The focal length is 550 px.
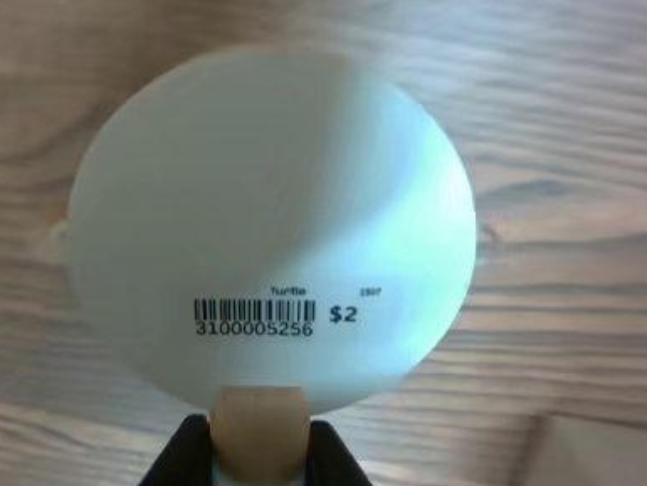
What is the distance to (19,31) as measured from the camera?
162 mm

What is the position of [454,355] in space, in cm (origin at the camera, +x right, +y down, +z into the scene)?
(4.7, 4.1, 20.7)

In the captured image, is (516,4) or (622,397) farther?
(622,397)

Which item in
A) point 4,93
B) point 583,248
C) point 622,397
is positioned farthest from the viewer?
point 622,397

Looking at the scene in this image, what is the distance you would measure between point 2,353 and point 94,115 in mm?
102

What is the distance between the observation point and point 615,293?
202 millimetres

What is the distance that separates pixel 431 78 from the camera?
17.4 centimetres

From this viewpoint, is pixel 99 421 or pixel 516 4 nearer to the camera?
pixel 516 4

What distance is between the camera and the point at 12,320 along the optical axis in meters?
0.194

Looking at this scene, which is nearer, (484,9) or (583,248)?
(484,9)

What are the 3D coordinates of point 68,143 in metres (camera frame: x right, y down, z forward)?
(-0.086, -0.033, 0.174)

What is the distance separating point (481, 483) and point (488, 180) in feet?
0.409

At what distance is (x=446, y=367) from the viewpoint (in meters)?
0.208

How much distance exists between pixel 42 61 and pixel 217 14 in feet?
0.192

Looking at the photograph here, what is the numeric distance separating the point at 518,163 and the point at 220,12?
106 millimetres

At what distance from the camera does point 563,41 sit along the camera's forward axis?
0.173 meters

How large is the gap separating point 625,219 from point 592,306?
33mm

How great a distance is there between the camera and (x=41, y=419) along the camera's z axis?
0.209 meters

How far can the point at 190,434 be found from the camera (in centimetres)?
8.1

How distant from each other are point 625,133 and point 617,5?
39mm

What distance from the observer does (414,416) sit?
21.5 cm

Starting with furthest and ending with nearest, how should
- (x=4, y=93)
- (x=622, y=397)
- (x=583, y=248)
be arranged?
(x=622, y=397) > (x=583, y=248) > (x=4, y=93)

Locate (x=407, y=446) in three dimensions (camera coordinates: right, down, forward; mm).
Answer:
(33, 80, 219)
